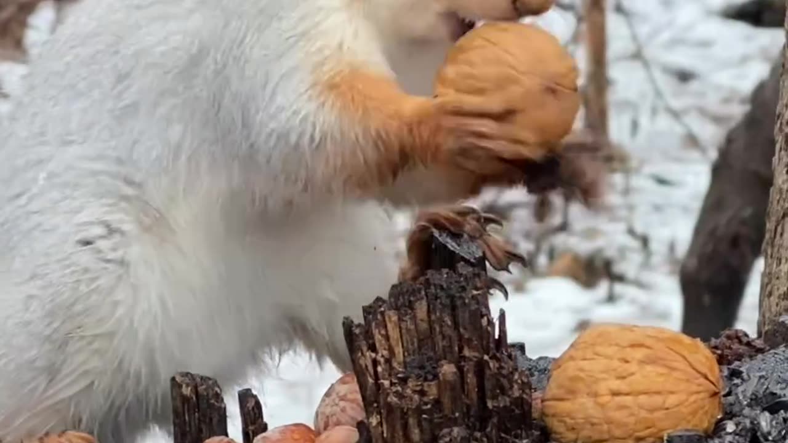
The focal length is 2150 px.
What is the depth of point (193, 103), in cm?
56.6
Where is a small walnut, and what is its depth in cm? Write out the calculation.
Position in the image: (631, 386)
Edges: (543, 395), (721, 378)
Size in pixels = sqrt((721 - 543)^2 + (395 - 378)^2) = 179 px
Physical size: about 4.1 cm
Depth = focal length * physical size / size in pixels = 2150 * 4.1 / 179 = 49.2 cm
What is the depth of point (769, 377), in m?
0.517
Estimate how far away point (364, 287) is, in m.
0.612
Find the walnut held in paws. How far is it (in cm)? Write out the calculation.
Position in the image: (518, 80)
Edges: (459, 39), (573, 121)
Size in pixels = sqrt((573 - 459)^2 + (121 - 39)^2) = 140 px
Physical size: about 3.4 cm
Depth = focal length * physical size / size in pixels = 2150 * 3.4 / 140 = 52.2 cm
